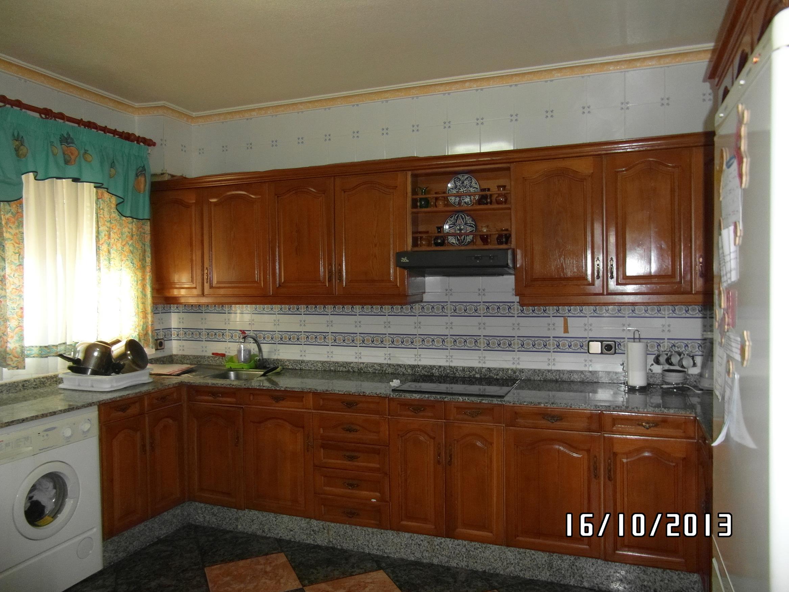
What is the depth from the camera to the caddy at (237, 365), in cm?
374.6
